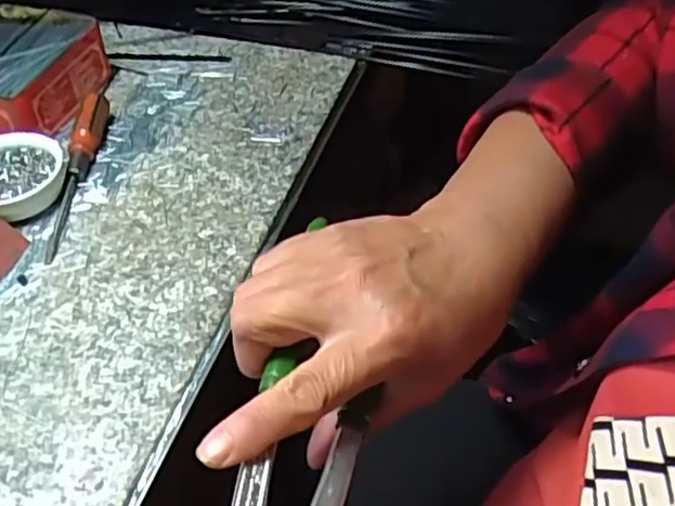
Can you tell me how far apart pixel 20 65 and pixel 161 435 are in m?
0.327

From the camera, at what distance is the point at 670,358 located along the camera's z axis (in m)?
0.256

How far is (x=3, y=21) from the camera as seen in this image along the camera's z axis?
0.567 meters

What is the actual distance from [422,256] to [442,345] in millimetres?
38

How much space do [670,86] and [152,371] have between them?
30.6cm

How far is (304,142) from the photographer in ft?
1.701

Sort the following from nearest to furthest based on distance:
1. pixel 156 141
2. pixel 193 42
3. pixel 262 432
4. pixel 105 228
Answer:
pixel 262 432 → pixel 105 228 → pixel 156 141 → pixel 193 42

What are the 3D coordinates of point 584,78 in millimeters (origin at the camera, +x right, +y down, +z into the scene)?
(124, -88, 353)

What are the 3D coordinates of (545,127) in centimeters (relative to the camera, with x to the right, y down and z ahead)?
(10.0, -6.1, 33.9)

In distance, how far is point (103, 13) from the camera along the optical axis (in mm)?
638

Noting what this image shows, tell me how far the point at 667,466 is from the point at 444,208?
0.132 m

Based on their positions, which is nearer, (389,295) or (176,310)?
(389,295)

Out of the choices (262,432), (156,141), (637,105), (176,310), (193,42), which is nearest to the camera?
(262,432)

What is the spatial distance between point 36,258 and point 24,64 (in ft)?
0.581

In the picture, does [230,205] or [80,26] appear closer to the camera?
[230,205]

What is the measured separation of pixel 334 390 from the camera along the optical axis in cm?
25.0

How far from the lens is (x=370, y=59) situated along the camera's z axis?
597 millimetres

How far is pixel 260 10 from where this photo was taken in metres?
0.632

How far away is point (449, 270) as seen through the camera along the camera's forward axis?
282mm

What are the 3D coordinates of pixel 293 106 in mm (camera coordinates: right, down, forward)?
(-36, -116, 548)

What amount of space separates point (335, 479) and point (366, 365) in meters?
0.044

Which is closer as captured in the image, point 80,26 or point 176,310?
point 176,310

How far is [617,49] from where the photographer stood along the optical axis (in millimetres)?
364
